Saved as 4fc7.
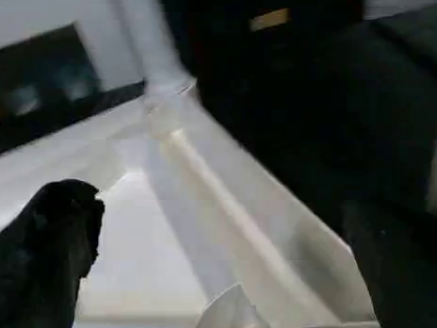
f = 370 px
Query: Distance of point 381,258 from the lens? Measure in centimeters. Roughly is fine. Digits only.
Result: 9
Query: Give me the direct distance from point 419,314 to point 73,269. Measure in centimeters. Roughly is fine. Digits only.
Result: 7
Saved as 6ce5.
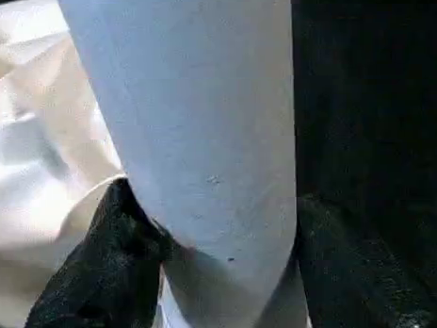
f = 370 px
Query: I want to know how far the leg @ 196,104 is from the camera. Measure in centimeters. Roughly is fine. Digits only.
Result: 6
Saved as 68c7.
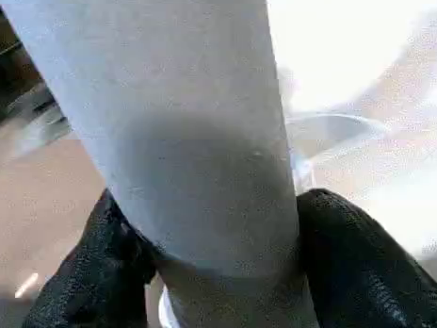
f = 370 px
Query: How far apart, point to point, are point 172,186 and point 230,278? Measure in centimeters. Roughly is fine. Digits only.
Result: 3
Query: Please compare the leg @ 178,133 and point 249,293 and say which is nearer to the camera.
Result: leg @ 178,133
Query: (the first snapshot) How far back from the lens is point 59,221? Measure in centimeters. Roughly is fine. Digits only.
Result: 8
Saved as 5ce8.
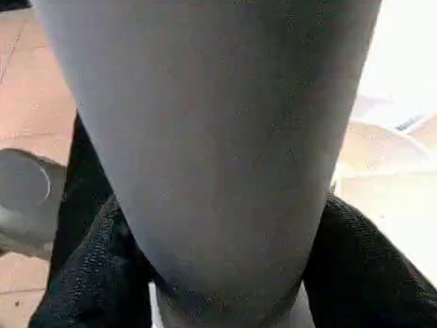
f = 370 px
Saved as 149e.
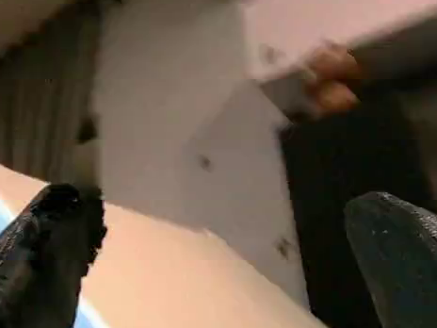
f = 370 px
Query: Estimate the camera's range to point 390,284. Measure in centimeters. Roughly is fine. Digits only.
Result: 8
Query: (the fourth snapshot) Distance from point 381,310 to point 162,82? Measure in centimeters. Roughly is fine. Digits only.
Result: 6
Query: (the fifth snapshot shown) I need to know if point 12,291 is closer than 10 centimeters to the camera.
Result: yes
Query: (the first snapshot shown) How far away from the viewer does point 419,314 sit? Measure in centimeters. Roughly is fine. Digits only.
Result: 8
